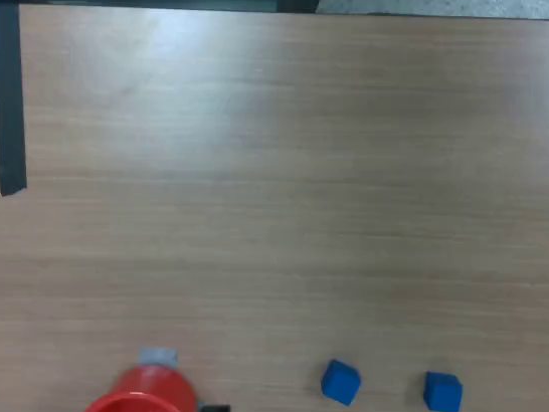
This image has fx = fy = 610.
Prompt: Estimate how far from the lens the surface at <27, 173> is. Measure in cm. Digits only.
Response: 52.4

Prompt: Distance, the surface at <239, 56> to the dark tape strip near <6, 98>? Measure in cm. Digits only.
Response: 19.6

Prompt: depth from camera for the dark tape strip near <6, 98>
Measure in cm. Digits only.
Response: 51.5

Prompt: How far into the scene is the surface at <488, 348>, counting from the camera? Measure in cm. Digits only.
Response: 54.7

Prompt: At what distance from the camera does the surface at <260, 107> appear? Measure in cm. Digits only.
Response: 51.5

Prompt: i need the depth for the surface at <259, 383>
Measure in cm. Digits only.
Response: 55.2

